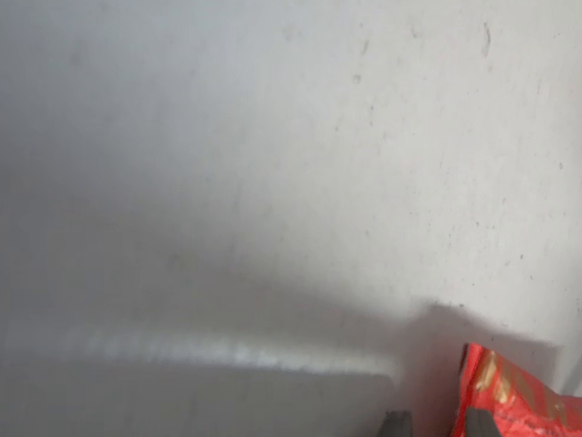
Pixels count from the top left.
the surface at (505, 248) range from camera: 12cm
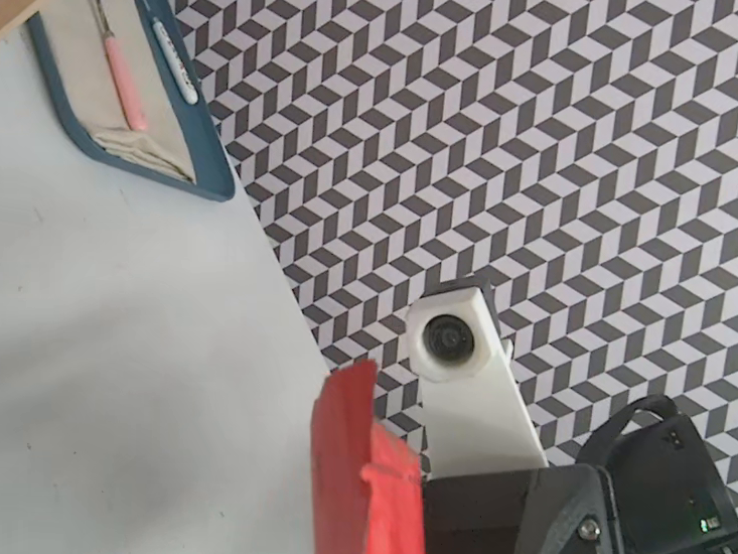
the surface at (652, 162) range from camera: 71cm
